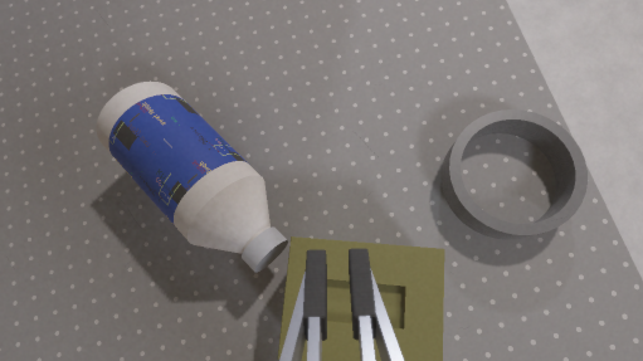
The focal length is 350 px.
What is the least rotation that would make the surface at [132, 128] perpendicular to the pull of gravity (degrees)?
9 deg
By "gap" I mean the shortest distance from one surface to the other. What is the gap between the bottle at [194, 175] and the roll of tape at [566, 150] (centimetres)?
12.0 cm
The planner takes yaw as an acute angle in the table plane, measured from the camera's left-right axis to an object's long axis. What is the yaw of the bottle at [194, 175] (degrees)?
45 deg
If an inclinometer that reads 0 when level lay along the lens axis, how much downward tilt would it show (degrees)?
72 deg
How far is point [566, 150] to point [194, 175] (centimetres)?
25.1 cm
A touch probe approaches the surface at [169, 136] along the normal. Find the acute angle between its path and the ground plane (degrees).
75 deg
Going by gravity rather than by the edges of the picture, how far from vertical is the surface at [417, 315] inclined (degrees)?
90 deg
